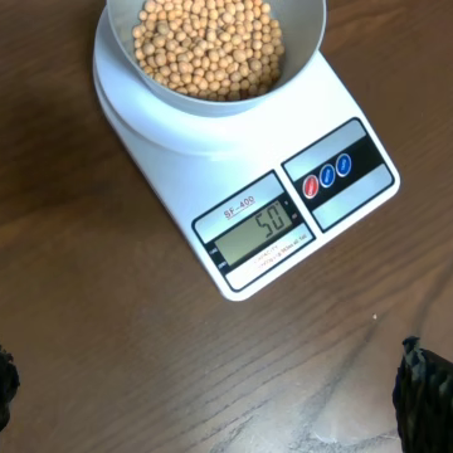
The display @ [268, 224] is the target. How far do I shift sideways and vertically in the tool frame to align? It's 4 cm to the right and 5 cm down in the gripper's frame.
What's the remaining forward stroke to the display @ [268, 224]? About 17 cm, forward only.
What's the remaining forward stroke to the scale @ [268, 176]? About 19 cm, forward only.
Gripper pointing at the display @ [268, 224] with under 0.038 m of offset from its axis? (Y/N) N
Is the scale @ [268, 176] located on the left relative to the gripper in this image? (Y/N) N
